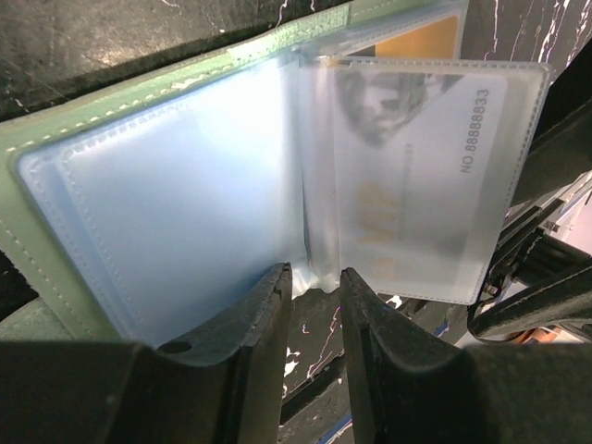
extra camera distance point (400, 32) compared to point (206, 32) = 1.3 inches.
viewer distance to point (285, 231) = 5.3 inches.
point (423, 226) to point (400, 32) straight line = 2.4 inches.
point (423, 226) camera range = 5.0 inches.
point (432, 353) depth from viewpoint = 2.7 inches.
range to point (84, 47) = 3.1 inches.
